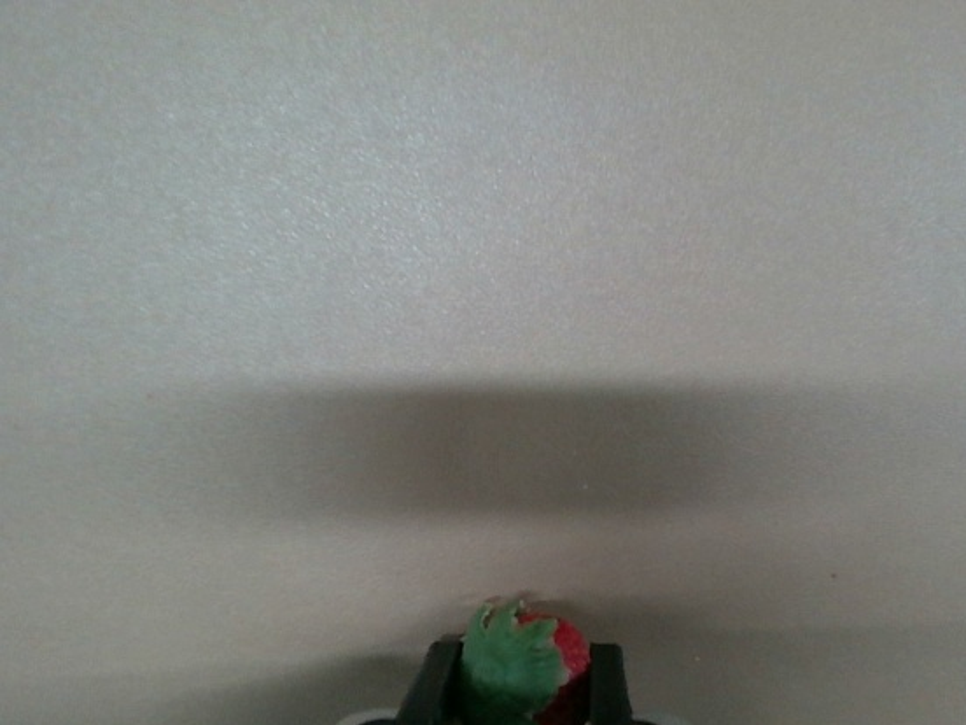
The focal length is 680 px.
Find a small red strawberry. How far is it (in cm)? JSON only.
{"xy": [529, 703], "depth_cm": 13.8}
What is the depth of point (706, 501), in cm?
15.9
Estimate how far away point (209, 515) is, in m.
0.15
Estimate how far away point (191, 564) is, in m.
0.15
